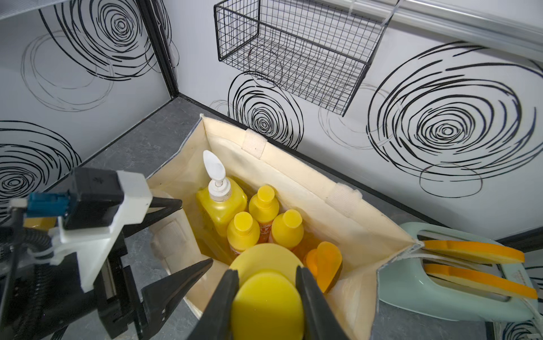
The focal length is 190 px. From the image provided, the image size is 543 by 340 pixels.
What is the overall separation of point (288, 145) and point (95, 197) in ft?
2.051

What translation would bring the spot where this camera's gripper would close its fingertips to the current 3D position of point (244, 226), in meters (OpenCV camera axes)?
(-0.031, 0.026, 0.177)

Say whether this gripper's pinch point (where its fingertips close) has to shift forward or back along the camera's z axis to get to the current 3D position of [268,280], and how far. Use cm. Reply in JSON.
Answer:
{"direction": "back", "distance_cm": 2.1}

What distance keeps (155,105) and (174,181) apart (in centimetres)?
63.1

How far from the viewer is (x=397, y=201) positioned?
60.4 centimetres

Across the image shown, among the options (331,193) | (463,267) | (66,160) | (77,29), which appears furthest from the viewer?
(66,160)

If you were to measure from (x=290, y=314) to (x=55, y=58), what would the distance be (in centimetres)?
75.5

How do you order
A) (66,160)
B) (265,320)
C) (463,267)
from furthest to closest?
(66,160) > (463,267) > (265,320)

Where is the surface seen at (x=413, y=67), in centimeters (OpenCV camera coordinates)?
(29.9, -19.1, 38.5)

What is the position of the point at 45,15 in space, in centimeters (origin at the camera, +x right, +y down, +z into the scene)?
(-51.4, -33.4, 44.3)

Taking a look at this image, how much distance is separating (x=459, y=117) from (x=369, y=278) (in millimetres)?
398

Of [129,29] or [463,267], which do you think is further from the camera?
[129,29]

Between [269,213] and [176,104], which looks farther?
[176,104]

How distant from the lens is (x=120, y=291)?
17.3 centimetres

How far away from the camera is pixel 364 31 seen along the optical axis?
368 millimetres

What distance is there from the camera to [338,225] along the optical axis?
283 mm

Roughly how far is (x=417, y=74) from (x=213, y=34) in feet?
1.796

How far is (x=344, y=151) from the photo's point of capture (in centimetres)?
60.3

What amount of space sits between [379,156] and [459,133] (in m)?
0.171

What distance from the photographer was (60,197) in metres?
0.122

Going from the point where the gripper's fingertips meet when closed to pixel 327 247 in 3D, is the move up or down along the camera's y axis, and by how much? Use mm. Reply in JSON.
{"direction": "down", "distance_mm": 41}

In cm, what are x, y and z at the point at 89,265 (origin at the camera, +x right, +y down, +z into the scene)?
(-14.0, 7.1, 15.0)

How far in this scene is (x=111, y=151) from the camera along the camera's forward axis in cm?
61.3

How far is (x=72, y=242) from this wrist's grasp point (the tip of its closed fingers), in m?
0.136

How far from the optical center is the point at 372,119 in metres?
0.497

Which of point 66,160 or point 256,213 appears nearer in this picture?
point 256,213

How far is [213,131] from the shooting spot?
0.334m
